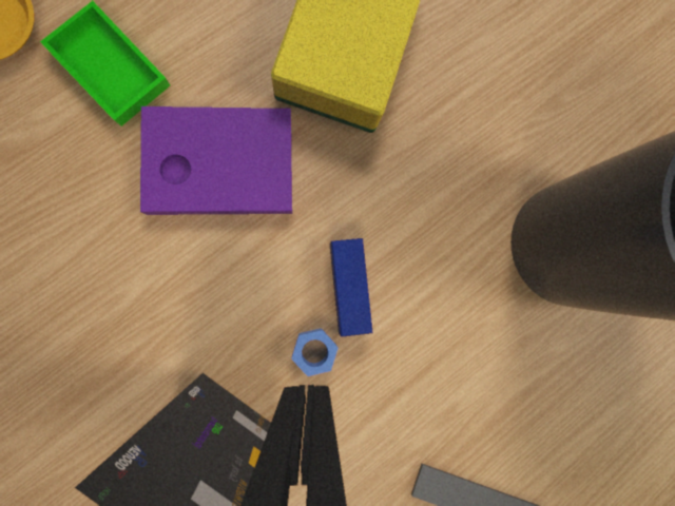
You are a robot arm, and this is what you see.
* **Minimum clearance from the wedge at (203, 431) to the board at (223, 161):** 101 millimetres
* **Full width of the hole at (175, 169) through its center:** 19 millimetres
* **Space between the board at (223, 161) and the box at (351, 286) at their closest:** 31 millimetres
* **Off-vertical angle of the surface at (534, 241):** 2°
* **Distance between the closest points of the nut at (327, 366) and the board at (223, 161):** 78 millimetres
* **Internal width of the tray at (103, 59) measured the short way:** 36 millimetres
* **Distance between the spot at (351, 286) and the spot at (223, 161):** 113 millimetres
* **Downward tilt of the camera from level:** 84°
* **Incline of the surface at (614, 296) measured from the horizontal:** 89°
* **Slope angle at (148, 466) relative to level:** 90°
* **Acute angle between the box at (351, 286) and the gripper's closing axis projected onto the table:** 85°
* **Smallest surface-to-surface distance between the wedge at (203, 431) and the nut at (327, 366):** 39 millimetres
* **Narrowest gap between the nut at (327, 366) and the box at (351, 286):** 6 millimetres
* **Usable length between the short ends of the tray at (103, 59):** 62 millimetres
